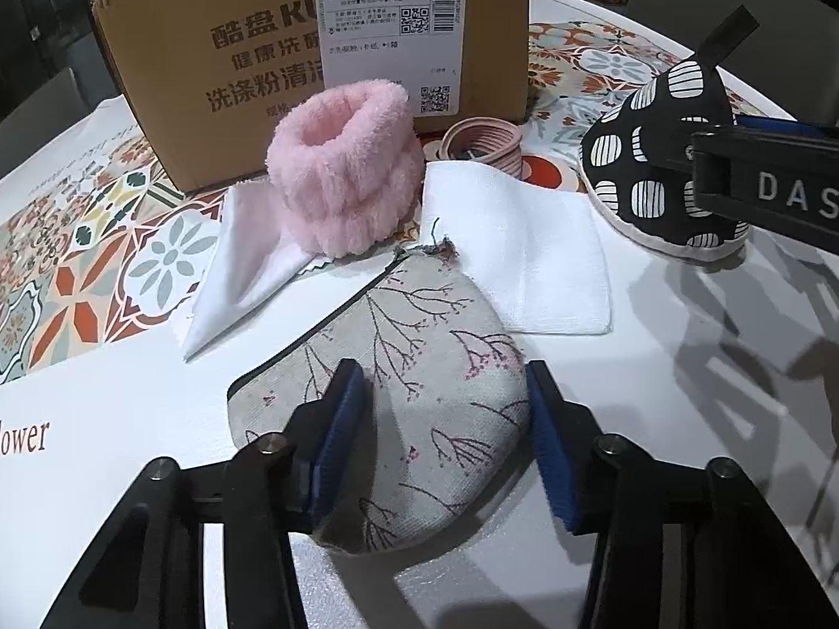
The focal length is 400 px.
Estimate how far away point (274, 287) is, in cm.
16.1
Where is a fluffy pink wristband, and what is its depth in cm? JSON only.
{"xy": [344, 166], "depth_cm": 13.9}
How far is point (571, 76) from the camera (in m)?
0.28
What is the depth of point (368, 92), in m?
0.17
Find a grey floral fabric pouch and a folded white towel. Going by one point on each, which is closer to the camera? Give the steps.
Grey floral fabric pouch: pixel (407, 385), depth ≈ 11.2 cm
Folded white towel: pixel (523, 243), depth ≈ 16.6 cm
Comparison: 11.2 < 16.6
Closer: grey floral fabric pouch
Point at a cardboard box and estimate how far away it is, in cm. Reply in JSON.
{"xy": [309, 44], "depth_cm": 16.7}
